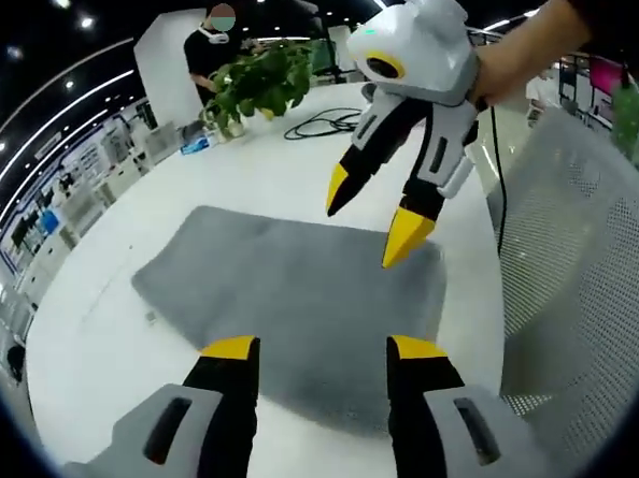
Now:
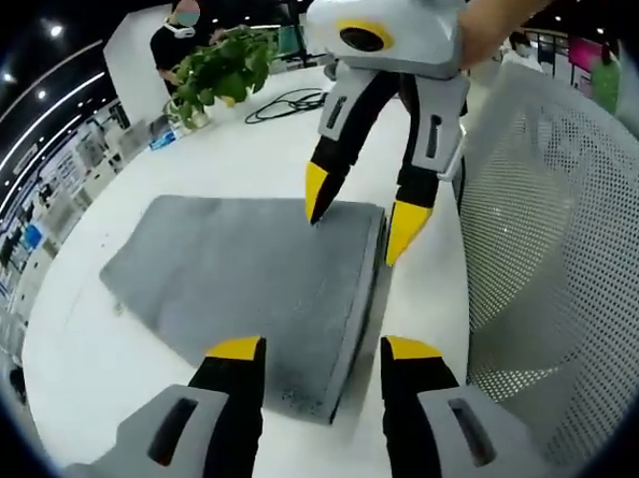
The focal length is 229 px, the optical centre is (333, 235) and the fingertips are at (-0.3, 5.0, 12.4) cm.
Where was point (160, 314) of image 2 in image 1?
[207, 330]
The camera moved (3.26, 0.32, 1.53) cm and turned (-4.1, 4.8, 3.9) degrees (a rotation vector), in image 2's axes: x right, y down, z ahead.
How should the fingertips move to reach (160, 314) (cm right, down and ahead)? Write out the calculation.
In image 1: (207, 330)
Lens distortion: too large to triangulate
Depth by eye ≈ 16.6 cm
Right of the camera ≈ -16.9 cm
Down from the camera ≈ 7.7 cm
From the fingertips = (right, down, depth) − fingertips = (-16.9, 7.7, 16.6) − (-0.3, 5.0, 12.4) = (-16.6, 2.7, 4.2) cm
If I closed now, would that point be between the fingertips? no
